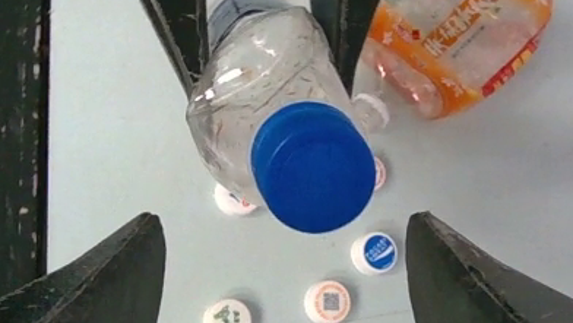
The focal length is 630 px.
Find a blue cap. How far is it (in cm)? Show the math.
Location: (313, 161)
Edges: (283, 107), (342, 225)
Size in pixels = sqrt((342 - 283)^2 + (225 - 107)^2) = 132 px
Physical size ≈ 3.3 cm
Distance = focal length * physical size / size in pixels = 630 * 3.3 / 132 = 15.8 cm
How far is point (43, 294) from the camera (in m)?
0.10
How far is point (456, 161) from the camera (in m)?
0.50
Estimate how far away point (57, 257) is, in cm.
39.2
